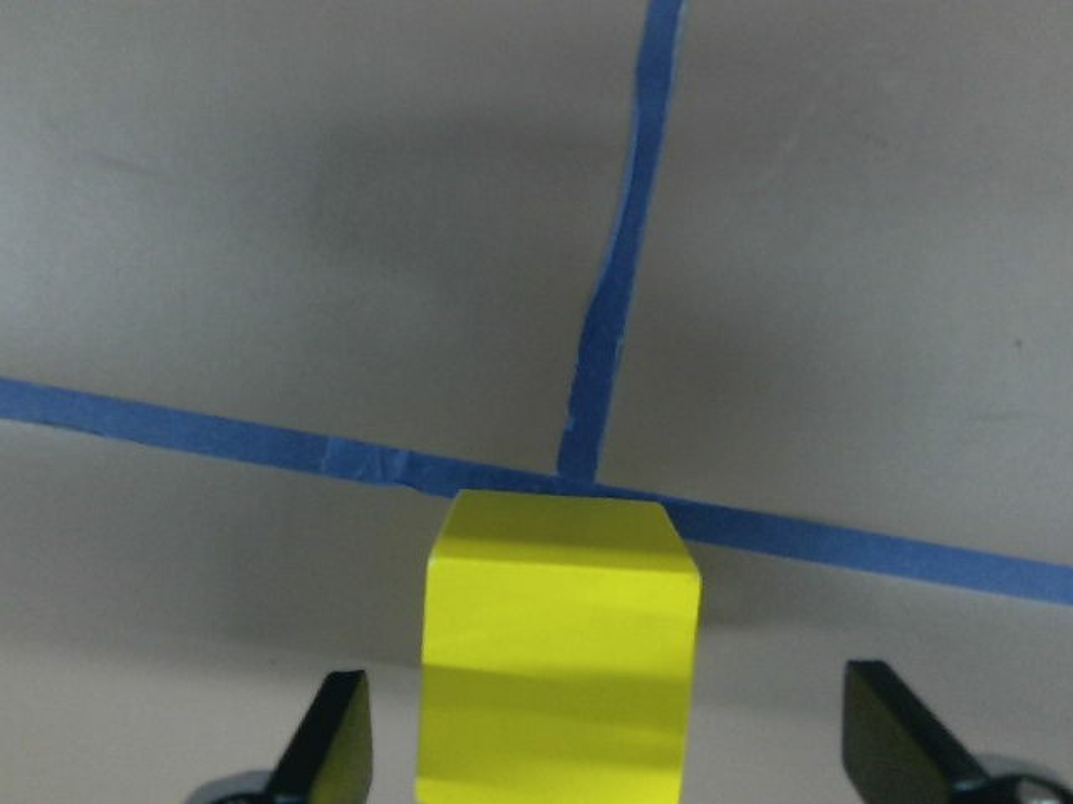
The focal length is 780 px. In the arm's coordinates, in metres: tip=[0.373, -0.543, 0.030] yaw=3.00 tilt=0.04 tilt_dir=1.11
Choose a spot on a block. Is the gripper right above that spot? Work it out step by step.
Block: pixel (562, 655)
Where the gripper would land: (601, 682)
Offset right in the image ≈ -0.009 m
Offset up in the image ≈ 0.012 m
Image right, in the arm's axes = (cos(yaw), sin(yaw)) = (cos(3.00), sin(3.00)) = (-0.990, 0.141)
Image up, in the arm's axes = (-sin(yaw), cos(yaw)) = (-0.141, -0.990)
Move = offset right * image right + offset up * image up = -0.009 * (-0.990, 0.141) + 0.012 * (-0.141, -0.990) = (0.007, -0.013) m
Target = tip + move = (0.373, -0.543) + (0.007, -0.013) = (0.380, -0.556) m
Distance to move = sqrt(0.007^2 + (-0.013)^2) = 0.015 m
Lined up (within 0.02 m)? 0.015 < 0.02, so yes
